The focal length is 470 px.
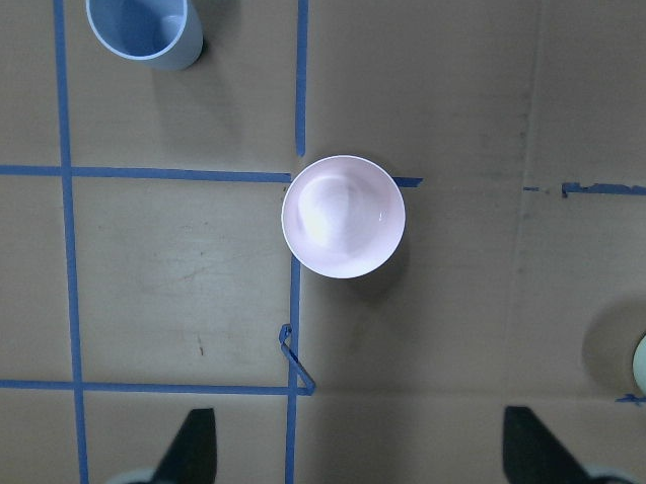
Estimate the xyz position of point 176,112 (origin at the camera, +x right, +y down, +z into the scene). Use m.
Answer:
(-0.148, -0.131, 0.477)

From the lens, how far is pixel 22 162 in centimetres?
48.3

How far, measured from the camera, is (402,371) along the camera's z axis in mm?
529

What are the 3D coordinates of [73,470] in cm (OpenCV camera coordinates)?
(-29.0, 26.6, 54.6)

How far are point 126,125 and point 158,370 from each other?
26.7cm

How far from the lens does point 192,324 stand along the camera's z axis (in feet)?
1.69

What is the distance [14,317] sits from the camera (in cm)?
51.3

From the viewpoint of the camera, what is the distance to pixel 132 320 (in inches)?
20.26

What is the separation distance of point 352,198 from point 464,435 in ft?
1.01

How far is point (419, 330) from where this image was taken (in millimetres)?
520

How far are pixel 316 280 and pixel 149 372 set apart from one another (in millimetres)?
214

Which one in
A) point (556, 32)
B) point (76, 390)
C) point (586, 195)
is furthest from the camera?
point (76, 390)

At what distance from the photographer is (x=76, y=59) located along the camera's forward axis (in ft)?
1.53

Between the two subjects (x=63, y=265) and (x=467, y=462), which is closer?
(x=63, y=265)

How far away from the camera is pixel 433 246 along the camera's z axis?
50.4cm

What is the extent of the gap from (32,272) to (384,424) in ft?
1.39

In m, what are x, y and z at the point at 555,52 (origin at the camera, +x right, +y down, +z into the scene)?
(0.234, -0.192, 0.469)

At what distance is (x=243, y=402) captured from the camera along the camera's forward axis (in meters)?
0.53

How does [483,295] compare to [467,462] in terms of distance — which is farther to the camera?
[467,462]

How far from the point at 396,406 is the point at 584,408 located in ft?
0.72

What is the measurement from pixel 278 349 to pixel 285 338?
0.02 meters

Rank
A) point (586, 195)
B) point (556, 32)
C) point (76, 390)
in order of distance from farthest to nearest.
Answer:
point (76, 390) > point (586, 195) > point (556, 32)

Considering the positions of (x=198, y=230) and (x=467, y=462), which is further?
(x=467, y=462)
